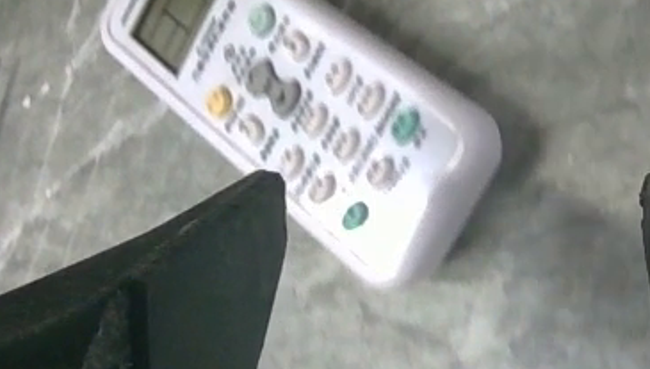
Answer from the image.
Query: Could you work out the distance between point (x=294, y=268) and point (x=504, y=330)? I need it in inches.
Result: 2.6 in
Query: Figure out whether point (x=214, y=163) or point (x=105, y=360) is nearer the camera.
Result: point (x=105, y=360)
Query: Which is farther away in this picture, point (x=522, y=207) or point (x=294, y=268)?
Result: point (x=294, y=268)
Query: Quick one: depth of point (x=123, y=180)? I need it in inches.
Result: 10.7 in
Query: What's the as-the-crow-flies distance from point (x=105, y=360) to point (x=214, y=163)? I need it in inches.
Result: 6.3 in
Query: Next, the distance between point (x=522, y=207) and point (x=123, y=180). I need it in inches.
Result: 5.6 in
